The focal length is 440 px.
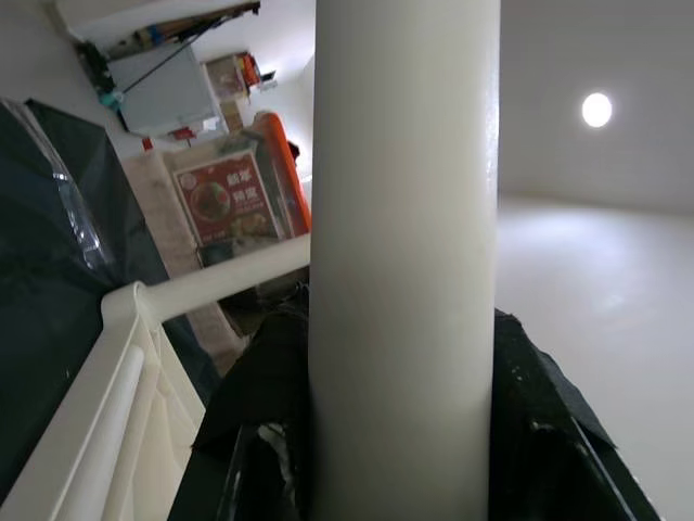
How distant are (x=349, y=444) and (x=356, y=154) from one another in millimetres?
41

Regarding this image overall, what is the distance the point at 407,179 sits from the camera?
2.39 inches

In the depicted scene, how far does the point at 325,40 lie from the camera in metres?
0.07

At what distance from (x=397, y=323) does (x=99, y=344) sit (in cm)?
40.4

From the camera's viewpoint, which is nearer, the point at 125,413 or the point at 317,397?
the point at 317,397

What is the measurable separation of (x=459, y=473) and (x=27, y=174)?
445 millimetres

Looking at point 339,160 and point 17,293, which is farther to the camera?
point 17,293

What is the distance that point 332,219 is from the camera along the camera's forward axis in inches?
2.56

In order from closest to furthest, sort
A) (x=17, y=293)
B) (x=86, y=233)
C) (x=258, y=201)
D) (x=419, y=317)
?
(x=419, y=317), (x=17, y=293), (x=86, y=233), (x=258, y=201)

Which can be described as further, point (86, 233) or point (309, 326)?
point (86, 233)

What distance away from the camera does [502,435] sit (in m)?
0.06

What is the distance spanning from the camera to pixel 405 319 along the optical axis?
0.06 m

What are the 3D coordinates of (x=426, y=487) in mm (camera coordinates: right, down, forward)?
(11, 32, 61)

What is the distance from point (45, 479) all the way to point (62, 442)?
0.03 metres

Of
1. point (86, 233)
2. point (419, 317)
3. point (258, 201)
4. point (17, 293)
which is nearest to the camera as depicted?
point (419, 317)

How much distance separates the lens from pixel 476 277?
6.3 cm

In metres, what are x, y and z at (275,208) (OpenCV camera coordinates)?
(-0.176, -0.130, 1.089)

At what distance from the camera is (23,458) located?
0.26 meters

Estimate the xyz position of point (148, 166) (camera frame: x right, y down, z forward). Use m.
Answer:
(-0.441, -0.211, 0.973)

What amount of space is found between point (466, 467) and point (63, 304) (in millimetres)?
390

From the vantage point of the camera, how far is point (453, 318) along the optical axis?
0.202 feet

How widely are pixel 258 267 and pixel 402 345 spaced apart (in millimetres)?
426

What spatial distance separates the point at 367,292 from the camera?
6.1 centimetres
